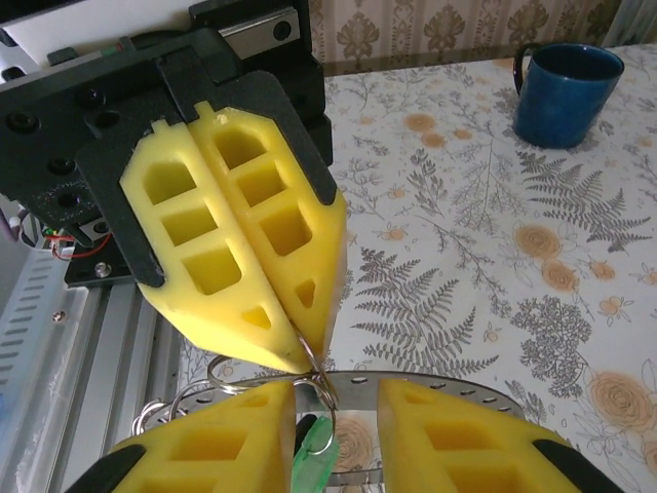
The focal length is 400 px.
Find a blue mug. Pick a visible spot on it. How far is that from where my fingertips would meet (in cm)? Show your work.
Where the fingertips would meet: at (336, 399), depth ~ 9.3 cm
Blue mug: at (569, 82), depth ~ 39.4 cm
Ahead = object depth - fingertip depth = 39.4 - 9.3 = 30.1 cm
Right of the fingertips ~ 23.5 cm
Down from the fingertips ~ -19.8 cm
Straight-line distance = sqrt(ahead**2 + right**2 + down**2) = sqrt(30.1**2 + 23.5**2 + (-19.8)**2) = 43.0 cm
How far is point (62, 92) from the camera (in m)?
0.094
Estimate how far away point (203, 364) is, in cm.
30.3
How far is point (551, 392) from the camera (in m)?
0.279
